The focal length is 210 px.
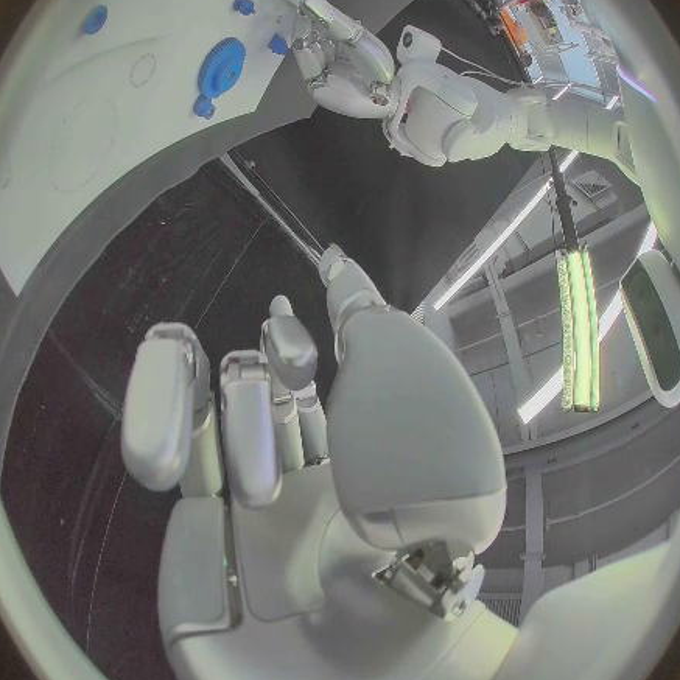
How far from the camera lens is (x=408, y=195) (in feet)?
3.478

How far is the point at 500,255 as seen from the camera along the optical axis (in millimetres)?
2388

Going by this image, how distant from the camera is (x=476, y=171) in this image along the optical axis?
0.967m

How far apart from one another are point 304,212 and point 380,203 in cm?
43.1

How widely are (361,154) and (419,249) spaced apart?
2.018 feet

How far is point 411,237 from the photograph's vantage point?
1.222 metres

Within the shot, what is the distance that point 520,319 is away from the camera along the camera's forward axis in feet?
6.925

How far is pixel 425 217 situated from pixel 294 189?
782 mm

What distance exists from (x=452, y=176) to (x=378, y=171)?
45.6cm

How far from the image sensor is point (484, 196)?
105.8cm

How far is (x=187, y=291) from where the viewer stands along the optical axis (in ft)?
2.102

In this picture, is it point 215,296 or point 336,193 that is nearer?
point 215,296

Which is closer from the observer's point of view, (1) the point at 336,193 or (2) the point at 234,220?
(2) the point at 234,220

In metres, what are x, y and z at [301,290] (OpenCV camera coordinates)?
(-0.180, -0.184, 0.949)

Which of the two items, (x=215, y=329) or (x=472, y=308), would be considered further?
(x=472, y=308)

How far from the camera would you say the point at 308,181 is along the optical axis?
3.193 feet

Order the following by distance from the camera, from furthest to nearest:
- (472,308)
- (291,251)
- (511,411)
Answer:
(472,308)
(511,411)
(291,251)

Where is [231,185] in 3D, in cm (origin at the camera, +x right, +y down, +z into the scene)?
(-46.0, -52.2, 72.6)

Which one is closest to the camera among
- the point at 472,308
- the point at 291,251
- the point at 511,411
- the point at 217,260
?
the point at 217,260

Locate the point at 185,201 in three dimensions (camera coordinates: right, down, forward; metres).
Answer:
(-0.582, -0.419, 0.599)

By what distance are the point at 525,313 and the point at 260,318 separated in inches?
118.67

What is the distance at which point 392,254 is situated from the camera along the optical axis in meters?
1.283

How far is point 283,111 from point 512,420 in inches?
115.43
